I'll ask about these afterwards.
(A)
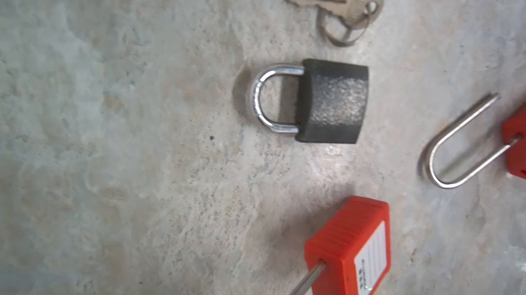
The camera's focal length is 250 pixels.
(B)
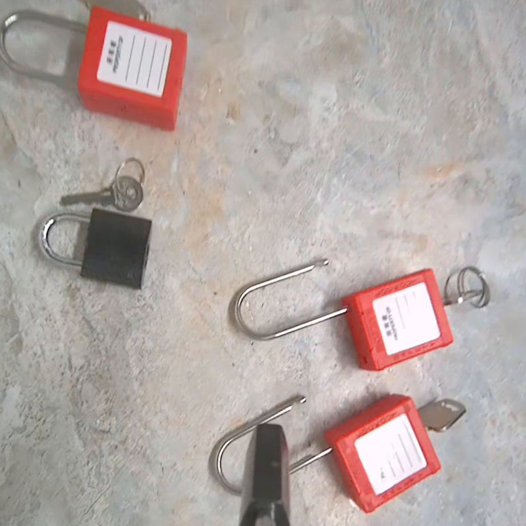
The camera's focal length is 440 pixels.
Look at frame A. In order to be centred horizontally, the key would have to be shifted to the left.
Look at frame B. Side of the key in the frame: left.
